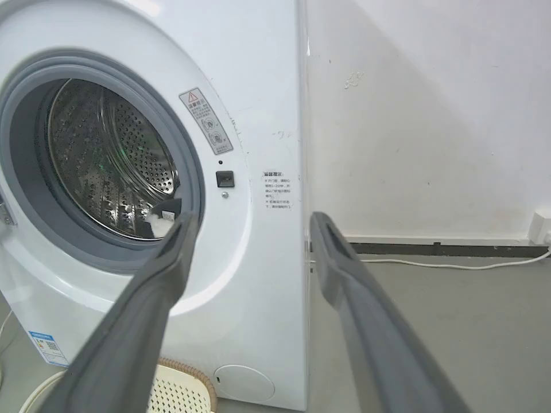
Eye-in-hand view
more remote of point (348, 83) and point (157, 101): Point (348, 83)
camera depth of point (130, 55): 329mm
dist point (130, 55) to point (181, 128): 99mm
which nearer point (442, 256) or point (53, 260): Point (53, 260)
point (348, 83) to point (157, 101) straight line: 570mm
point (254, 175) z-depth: 342mm
